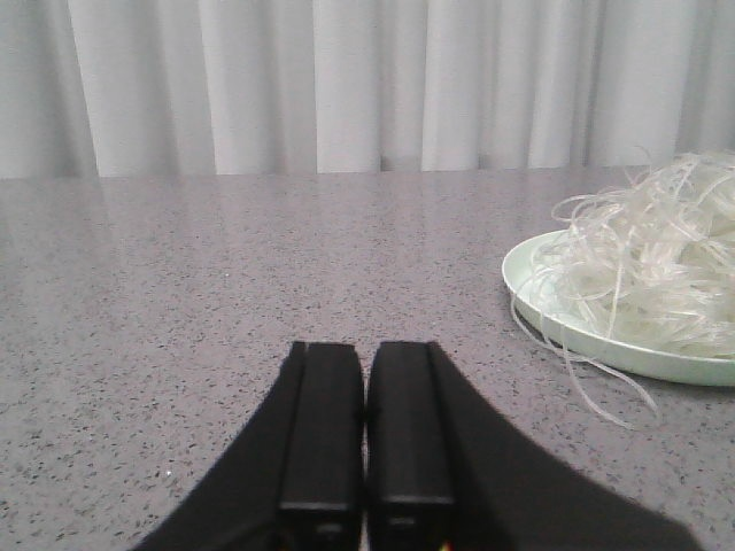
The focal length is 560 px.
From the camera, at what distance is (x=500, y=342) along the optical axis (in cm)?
32.4

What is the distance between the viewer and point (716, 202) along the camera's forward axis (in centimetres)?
30.6

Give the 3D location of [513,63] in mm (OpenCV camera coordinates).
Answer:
(180, -230, 700)

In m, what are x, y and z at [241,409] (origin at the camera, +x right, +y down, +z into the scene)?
(-0.061, 0.077, 0.273)

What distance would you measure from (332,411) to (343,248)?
386 mm

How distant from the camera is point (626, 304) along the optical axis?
0.299 meters

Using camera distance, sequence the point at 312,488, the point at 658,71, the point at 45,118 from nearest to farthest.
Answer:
the point at 312,488
the point at 658,71
the point at 45,118

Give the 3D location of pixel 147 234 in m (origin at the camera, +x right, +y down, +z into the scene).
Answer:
(-0.204, -0.014, 0.523)

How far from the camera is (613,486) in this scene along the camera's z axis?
22.2cm

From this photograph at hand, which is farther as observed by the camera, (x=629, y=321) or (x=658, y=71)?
(x=658, y=71)

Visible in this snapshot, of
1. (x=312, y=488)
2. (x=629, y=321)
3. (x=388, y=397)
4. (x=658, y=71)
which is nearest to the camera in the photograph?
(x=312, y=488)

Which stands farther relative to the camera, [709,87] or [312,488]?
[709,87]

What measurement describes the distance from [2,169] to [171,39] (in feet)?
0.906

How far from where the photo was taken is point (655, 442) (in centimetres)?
24.3

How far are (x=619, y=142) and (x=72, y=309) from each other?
2.062 feet

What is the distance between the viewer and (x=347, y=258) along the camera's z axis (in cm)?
45.3

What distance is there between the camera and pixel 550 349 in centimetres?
31.4

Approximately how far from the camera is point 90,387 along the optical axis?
0.967 feet

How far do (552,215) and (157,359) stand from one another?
382mm

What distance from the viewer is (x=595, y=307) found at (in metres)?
0.314

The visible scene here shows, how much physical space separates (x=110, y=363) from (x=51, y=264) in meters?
0.191

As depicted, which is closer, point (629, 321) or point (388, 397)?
point (388, 397)

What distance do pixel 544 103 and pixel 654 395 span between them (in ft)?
1.629
